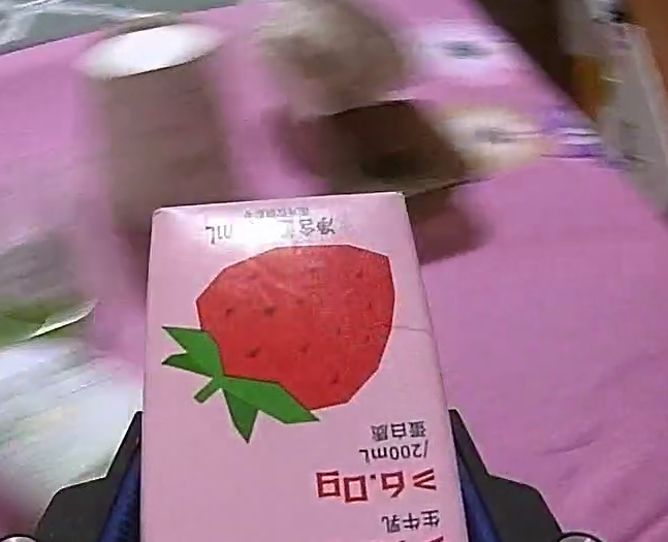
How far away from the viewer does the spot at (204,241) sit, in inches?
Roughly 4.3 inches from the viewpoint.
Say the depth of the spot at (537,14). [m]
That's 2.372 meters.
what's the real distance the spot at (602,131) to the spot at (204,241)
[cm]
Around 120.4 centimeters.
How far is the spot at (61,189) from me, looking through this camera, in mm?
Its depth is about 298 millimeters.
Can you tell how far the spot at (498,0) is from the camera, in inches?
Approximately 95.3 inches.
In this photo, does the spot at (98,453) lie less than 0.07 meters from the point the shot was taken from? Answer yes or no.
No.
